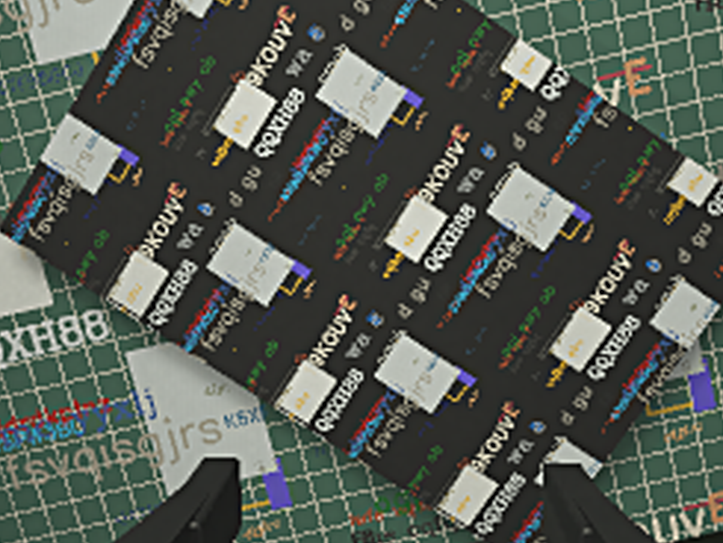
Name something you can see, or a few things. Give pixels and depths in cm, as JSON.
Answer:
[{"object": "book", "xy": [382, 208], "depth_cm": 22.0}]

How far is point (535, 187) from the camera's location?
216 millimetres

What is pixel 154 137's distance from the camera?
0.222 meters

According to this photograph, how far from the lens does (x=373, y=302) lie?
0.736 feet

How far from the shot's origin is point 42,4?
230 millimetres

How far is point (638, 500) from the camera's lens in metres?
0.238

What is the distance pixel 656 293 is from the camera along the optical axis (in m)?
0.217

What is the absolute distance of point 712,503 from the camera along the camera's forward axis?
0.777 ft

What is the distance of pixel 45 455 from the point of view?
25.1cm
